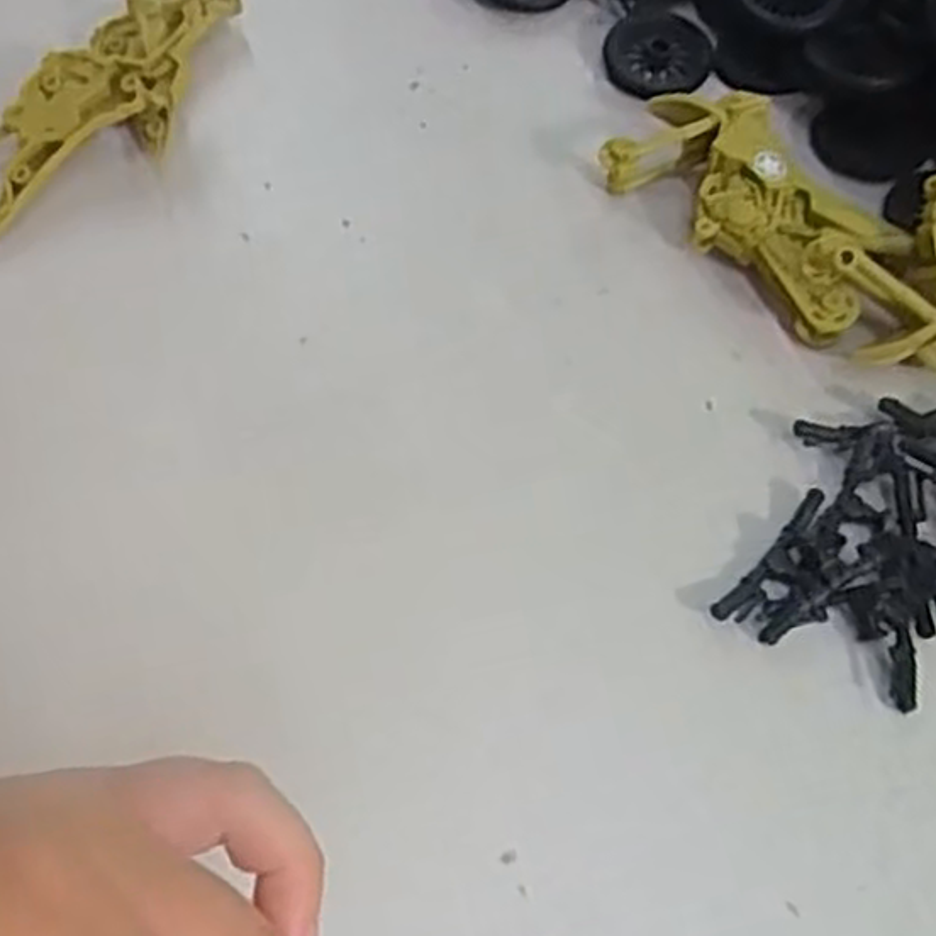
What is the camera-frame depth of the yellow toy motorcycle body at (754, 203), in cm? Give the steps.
Edges: (650, 111), (910, 315)
Real size across the line of sight ≈ 10.5 cm
Apparent size = √((910 − 650)² + (315 − 111)²) = 330 px
Focal length ≈ 1200 px
Distance = focal length × real size / apparent size = 1200 × 10.5 / 330 = 38.2 cm
